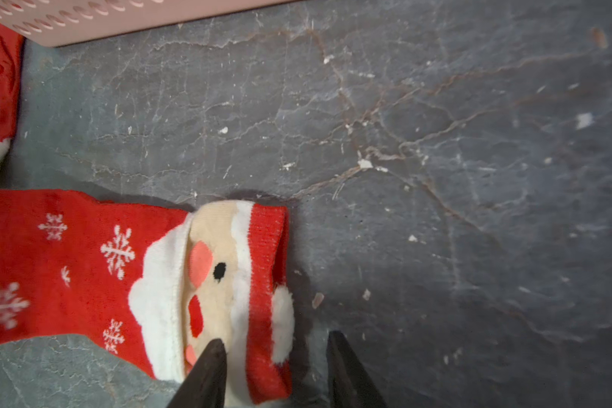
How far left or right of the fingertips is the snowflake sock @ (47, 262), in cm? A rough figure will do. Left 13 cm.
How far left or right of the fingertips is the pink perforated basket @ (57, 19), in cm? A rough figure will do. Left 15 cm.
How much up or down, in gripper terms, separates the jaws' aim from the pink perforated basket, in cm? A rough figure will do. Up 12 cm.
